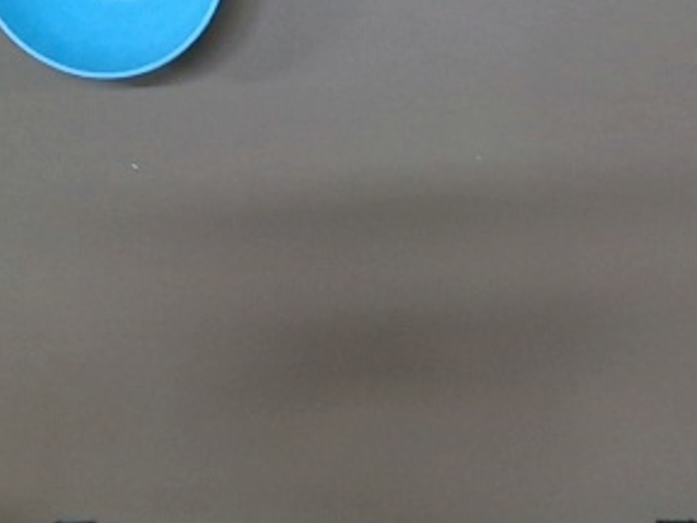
> From this vantage point, how far off is the point at (358, 215)? (Unit: centimetres) Round it. Digits only.
57
> Please determine how far apart the point at (198, 492) and the point at (536, 403) are. (Unit: centimetres) Round it. Digits only.
23
> How far back from the lens is the point at (80, 85)? (Unit: centimetres) Round it. Digits only.
57
> If I'm looking through this camera, how far away is the point at (223, 102)? (Unit: centimetres) Round it. Digits only.
56
> What depth does the camera see the point at (536, 403) at? (Unit: centimetres) Round it. Digits only.
60
> If I'm looking through this camera, how far away is the point at (155, 128)? (Unit: centimetres) Round it. Digits only.
57
> camera to the point at (198, 492) distance pls
(Unit: centimetres) Round it. Digits only.
64
